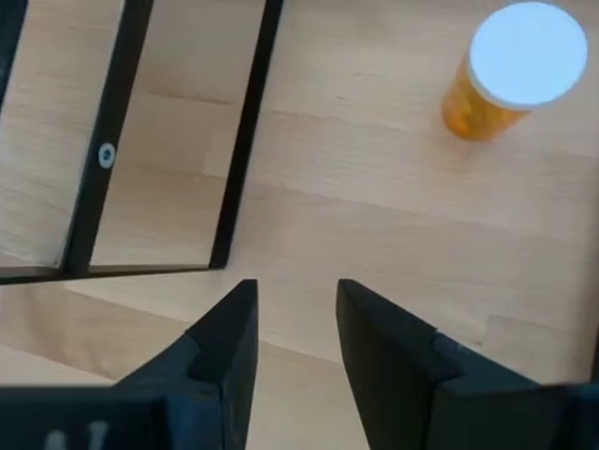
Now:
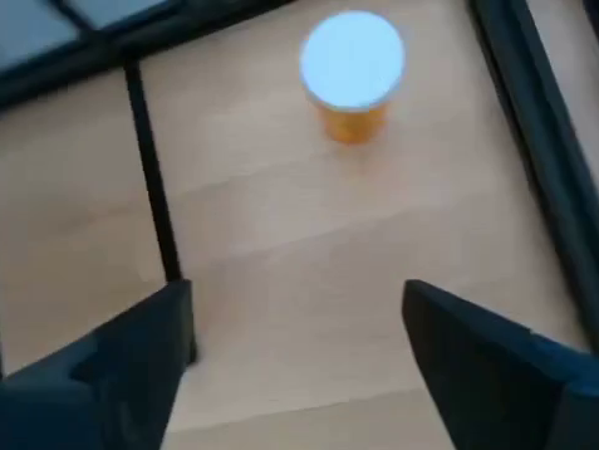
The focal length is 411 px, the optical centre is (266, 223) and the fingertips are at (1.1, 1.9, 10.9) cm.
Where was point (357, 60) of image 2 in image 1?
[531, 57]
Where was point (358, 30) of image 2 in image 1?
[551, 29]
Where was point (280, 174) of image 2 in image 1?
[377, 134]
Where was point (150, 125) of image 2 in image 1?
[276, 30]
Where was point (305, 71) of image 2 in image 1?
[474, 44]
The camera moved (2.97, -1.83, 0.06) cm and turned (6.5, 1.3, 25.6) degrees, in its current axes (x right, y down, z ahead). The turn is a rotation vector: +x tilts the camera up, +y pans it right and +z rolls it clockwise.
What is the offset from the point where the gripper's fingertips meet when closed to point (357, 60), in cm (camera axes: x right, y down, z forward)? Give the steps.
Same point in image 1: (531, 57)
Lens distortion: small
Without the rotation = (531, 57) rotated by (-6.5, -1.3, -25.6) degrees = (424, 21)
Shift in x = 424 - 357 = 67 px
Pixels from centre = 424 - 266 = 158 px
Depth = (focal length * move right - pixels from centre * move ahead) / shift = (411 * 2.97 - 158 * 0.06) / 67 = (1220.67 - 9.48) / 67 = 1211.19 / 67 = 18.1 cm
Right of the camera = (x - centre x) * depth / focal length = (357 - 266) * 18.1 / 411 = 4.0 cm
Down from the camera = (y - centre y) * depth / focal length = (60 - 223) * 18.1 / 411 = -7.2 cm
From the fingertips = (right, down, depth) - fingertips = (4.0, -7.2, 18.1) - (1.1, 1.9, 10.9) = (2.9, -9.1, 7.2) cm
Between the fingers? no
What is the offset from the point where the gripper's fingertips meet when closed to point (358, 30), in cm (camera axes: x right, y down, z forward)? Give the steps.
Same point in image 1: (551, 29)
Lens distortion: small
Without the rotation = (551, 29) rotated by (-6.5, -1.3, -25.6) degrees = (428, -9)
Shift in x = 428 - 358 = 70 px
Pixels from centre = 428 - 266 = 162 px
Depth = (focal length * move right - pixels from centre * move ahead) / shift = (411 * 2.97 - 162 * 0.06) / 70 = (1220.67 - 9.72) / 70 = 1210.95 / 70 = 17.3 cm
Right of the camera = (x - centre x) * depth / focal length = (358 - 266) * 17.3 / 411 = 3.9 cm
Down from the camera = (y - centre y) * depth / focal length = (30 - 223) * 17.3 / 411 = -8.1 cm
From the fingertips = (right, down, depth) - fingertips = (3.9, -8.1, 17.3) - (1.1, 1.9, 10.9) = (2.8, -10.0, 6.4) cm
Between the fingers? no
